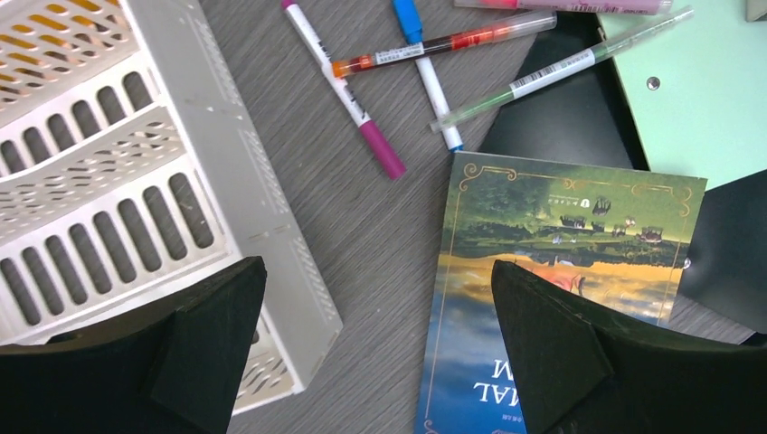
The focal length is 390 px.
Measured against the claw, the book near 590,223 lies right.
Measured along the approach axis, the fingertips are short of the book near 590,223 by 7 cm.
